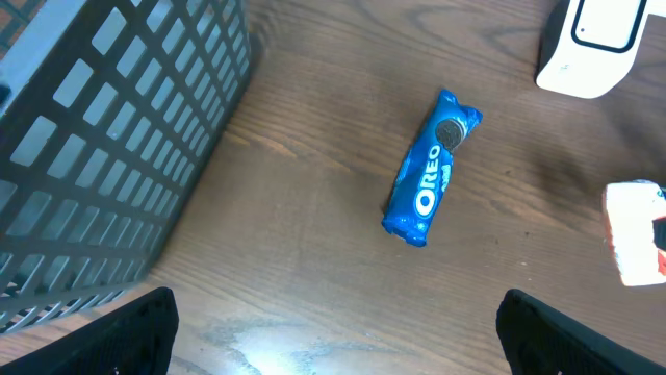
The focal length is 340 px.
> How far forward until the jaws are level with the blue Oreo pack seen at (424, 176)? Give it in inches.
That'd be 11.1 in.
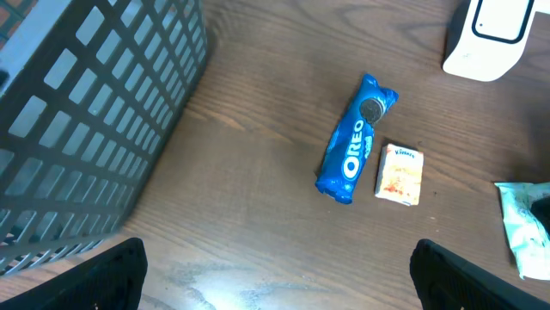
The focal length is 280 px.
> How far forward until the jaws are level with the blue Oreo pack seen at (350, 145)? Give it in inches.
That'd be 11.1 in.
